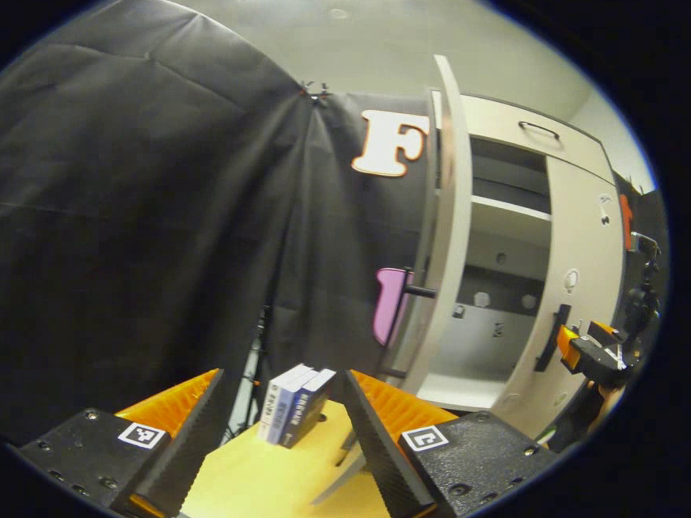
Q1. Is it the case that the point at 96,217 is closer to the camera than the point at 227,360?
A1. yep

Q2. Is it the case that the point at 192,280 is closer to the camera than the point at 279,186?
A2. yep

Q3. Is it the case that the point at 334,428 is closer to the camera than the point at 131,376?
A3. nope

Q4. More than 60 cm between the camera and the point at 313,226?
A4. yep

Q5. Find the real distance, not the image one, between the point at 313,226 and the point at 279,186. I need it in centimeters.
A5. 17.6 cm

Q6. How far is it from the point at 227,360 over to the point at 131,376, in centimeters?
A6. 32.1 cm

